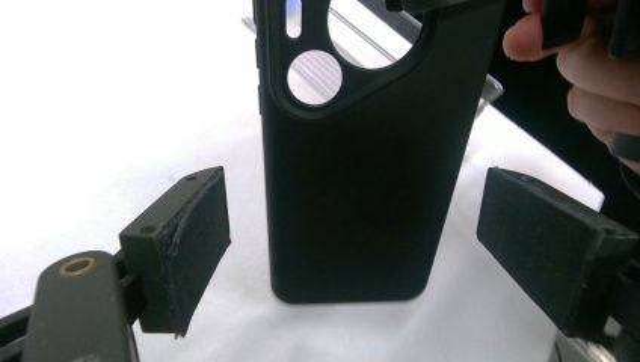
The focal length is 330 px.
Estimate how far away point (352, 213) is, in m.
0.126
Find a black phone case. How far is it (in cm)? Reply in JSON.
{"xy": [366, 151], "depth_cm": 11.5}
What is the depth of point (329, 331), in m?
0.182
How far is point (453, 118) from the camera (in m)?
0.112
